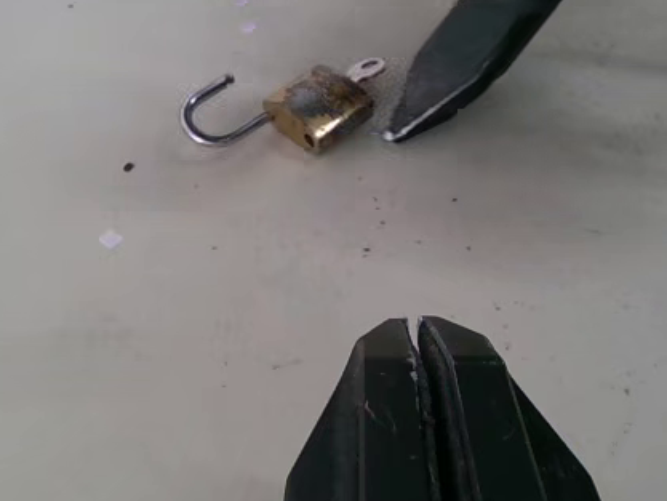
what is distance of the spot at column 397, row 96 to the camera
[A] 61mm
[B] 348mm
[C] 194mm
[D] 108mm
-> C
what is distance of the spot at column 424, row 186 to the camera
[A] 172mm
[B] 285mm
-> A
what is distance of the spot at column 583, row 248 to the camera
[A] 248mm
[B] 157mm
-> B
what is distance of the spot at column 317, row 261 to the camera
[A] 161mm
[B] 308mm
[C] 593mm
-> A
